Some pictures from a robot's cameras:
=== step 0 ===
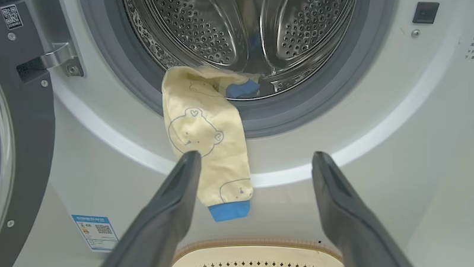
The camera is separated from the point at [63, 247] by 62.8 centimetres.
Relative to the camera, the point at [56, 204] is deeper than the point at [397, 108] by 37.4 centimetres.
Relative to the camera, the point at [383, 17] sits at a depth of 28.4 centimetres.
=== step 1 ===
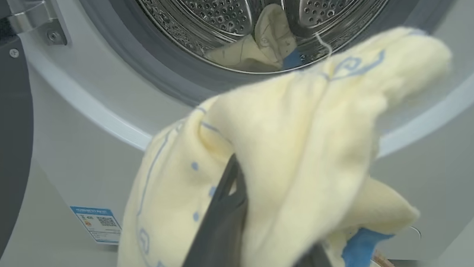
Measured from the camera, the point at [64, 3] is 26.0 centimetres away.
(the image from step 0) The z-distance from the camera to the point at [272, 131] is 39.0 centimetres.
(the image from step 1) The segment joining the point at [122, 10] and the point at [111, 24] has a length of 1.7 centimetres.
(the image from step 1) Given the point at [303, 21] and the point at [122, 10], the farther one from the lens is the point at [303, 21].
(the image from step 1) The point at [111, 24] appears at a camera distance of 26.9 centimetres.
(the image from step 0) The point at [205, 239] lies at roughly 51.8 centimetres from the camera.
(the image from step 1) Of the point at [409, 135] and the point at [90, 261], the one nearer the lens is the point at [409, 135].
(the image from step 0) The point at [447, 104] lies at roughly 32.0 centimetres from the camera.
